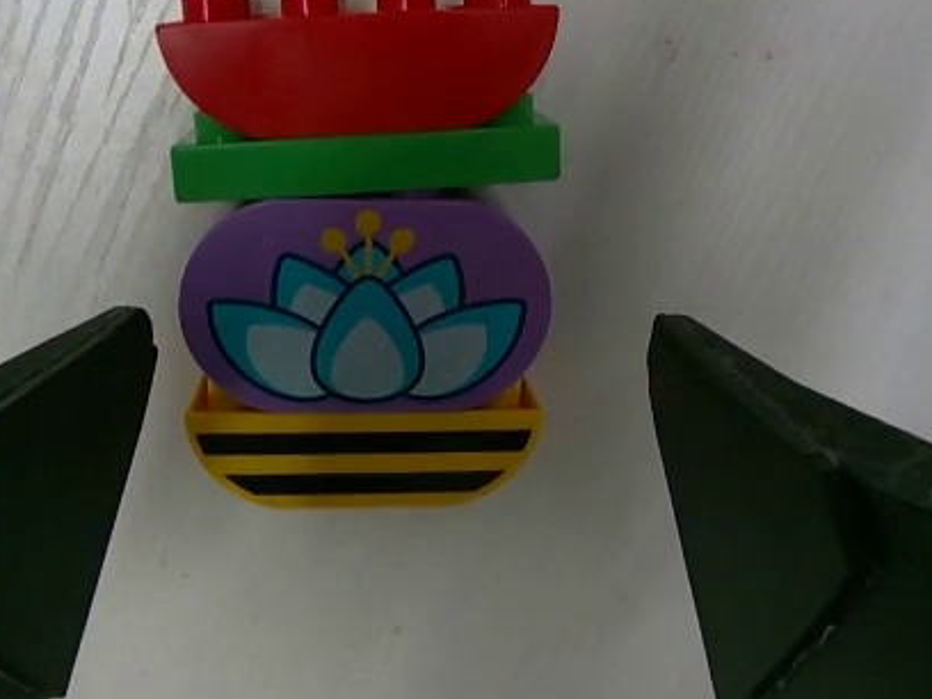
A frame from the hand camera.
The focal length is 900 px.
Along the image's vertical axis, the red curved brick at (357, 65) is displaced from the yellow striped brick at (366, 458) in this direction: up.
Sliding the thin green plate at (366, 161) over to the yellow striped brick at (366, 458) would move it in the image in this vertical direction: down.
